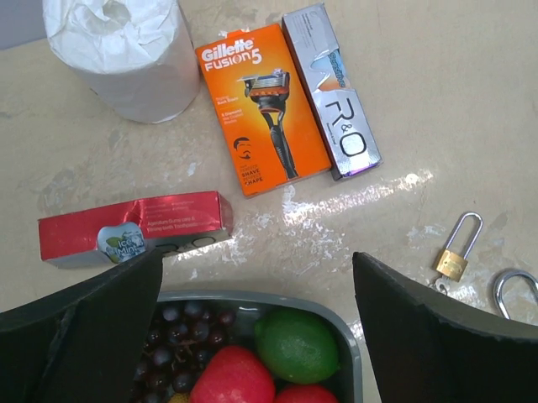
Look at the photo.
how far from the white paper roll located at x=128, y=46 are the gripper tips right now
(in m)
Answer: 0.23 m.
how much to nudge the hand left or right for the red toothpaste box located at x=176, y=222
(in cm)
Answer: Left 9 cm.
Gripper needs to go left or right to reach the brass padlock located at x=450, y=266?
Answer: Right.
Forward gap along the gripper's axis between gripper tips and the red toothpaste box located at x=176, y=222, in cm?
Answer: 12 cm.
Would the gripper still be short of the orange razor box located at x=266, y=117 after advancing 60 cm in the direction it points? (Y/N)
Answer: N.
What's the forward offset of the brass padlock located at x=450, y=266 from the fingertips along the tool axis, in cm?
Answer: 10 cm.
